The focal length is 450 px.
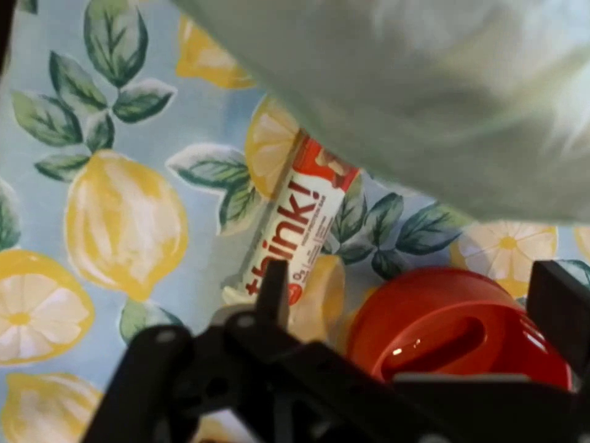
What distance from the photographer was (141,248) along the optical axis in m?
0.280

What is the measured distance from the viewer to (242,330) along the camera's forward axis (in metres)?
0.112

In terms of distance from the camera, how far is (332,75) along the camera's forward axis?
0.274 ft

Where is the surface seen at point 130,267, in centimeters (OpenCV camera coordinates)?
(-9.9, 2.8, 28.2)

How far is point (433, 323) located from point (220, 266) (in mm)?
146

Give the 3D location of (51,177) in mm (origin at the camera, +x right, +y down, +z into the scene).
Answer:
(-138, -25, 268)

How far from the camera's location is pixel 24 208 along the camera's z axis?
0.271 m

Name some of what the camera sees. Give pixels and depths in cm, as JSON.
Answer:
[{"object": "lined bin", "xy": [485, 135], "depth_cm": 7.8}, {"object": "red lid", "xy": [461, 335], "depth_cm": 30.4}, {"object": "tablecloth", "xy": [203, 259], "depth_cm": 28.5}, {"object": "snack bar", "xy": [300, 224], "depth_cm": 26.5}]

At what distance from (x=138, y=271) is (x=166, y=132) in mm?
86

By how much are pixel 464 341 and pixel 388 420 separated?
0.843 feet

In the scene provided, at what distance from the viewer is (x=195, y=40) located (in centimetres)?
25.7

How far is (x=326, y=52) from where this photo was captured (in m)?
0.080

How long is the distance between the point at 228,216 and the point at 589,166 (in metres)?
0.224

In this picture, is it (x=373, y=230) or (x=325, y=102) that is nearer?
(x=325, y=102)

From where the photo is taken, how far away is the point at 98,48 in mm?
255

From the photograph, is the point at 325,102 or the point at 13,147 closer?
the point at 325,102

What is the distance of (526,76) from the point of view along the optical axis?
69mm

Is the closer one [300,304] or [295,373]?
[295,373]
